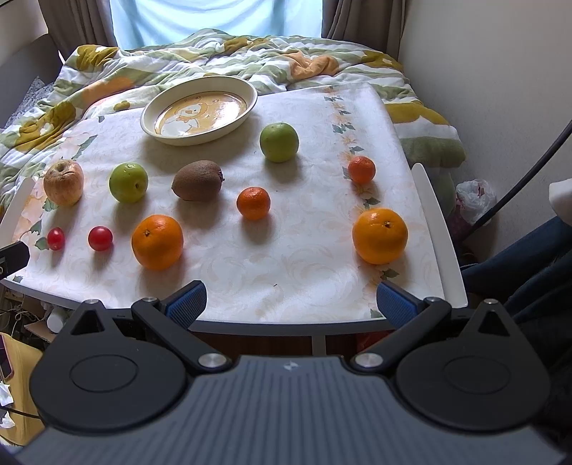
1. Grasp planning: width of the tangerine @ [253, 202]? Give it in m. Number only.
0.036
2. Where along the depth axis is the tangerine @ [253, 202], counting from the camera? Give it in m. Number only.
0.281
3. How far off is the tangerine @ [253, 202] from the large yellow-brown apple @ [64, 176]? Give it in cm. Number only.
27.8
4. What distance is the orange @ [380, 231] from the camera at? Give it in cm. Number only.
24.1
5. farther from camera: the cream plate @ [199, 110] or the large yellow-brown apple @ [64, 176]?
cream plate
